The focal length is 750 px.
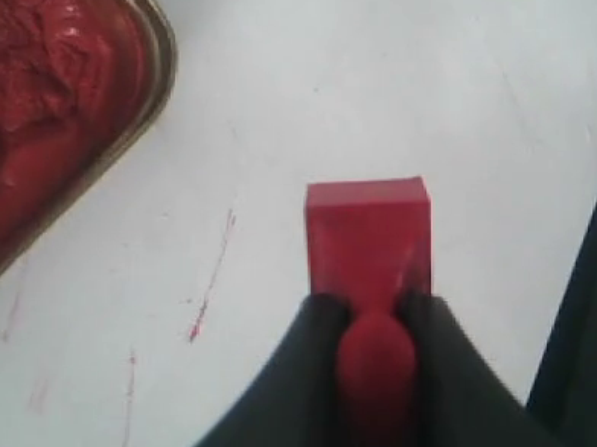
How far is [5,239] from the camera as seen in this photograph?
0.186 meters

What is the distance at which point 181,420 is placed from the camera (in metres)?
0.229

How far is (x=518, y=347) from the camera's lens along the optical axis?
13.44 inches

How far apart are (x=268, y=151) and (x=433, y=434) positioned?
0.572 feet

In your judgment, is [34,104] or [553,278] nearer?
[34,104]

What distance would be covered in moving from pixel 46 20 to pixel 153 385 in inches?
4.11

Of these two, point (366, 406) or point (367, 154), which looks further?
point (367, 154)

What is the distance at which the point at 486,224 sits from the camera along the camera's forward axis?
33.0 centimetres

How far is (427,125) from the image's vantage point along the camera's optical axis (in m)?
0.307

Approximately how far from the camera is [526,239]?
1.149ft

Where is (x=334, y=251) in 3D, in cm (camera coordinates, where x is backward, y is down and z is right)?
(-11.5, 0.4, 0.5)

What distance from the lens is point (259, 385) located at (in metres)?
0.092

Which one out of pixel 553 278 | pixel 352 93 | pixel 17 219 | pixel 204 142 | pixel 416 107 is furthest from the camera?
pixel 553 278

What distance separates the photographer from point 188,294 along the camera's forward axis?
23.2 cm

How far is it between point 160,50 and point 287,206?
0.239 ft

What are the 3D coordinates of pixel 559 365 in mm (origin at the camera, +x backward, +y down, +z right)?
(-438, 83, 152)

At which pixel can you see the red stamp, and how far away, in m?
[367,234], 0.115 m

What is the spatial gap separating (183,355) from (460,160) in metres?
0.152
